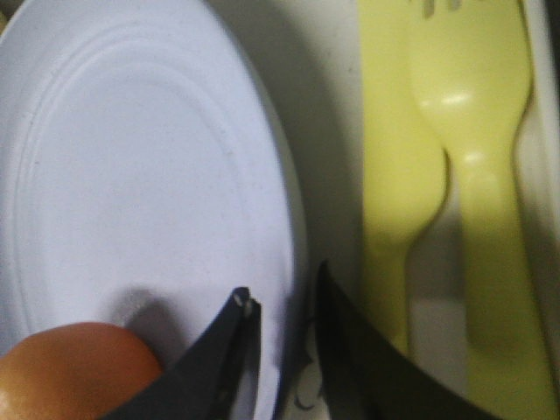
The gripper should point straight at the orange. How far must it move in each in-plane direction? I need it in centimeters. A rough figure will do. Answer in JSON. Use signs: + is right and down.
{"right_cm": -7, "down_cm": 3}
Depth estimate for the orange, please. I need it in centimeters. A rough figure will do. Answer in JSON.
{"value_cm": 14}
